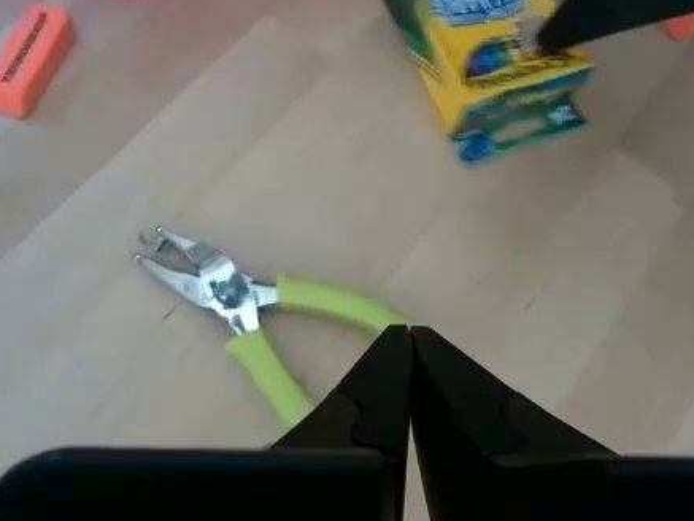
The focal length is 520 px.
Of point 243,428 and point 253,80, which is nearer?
point 243,428

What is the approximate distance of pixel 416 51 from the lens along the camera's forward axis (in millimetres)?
262

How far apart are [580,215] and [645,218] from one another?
3.4 centimetres

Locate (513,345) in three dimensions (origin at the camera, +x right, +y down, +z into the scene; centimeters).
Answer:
(7.5, 3.8, 23.1)

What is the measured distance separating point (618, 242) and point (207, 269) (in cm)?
19.4

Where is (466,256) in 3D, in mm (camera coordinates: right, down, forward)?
(56, -2, 242)

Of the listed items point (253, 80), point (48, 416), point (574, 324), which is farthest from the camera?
point (253, 80)

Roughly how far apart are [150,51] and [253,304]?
14.8 centimetres

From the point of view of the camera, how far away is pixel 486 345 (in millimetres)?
231

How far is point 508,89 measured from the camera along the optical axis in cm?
23.3

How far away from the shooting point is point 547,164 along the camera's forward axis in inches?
10.13

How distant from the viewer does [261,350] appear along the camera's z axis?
210 mm

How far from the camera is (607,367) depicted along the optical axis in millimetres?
230

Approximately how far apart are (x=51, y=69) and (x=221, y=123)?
89 millimetres

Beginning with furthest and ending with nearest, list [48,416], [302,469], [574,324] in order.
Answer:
[574,324] → [48,416] → [302,469]

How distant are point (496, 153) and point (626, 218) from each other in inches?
2.83

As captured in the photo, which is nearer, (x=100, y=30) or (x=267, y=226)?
(x=267, y=226)

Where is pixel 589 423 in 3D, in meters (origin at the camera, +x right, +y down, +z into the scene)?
(0.107, 0.072, 0.223)

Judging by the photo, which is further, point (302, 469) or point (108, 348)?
point (108, 348)

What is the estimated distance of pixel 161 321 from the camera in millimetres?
227

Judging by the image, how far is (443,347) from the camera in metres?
0.092

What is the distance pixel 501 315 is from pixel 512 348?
0.051ft

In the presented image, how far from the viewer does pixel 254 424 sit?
0.712ft
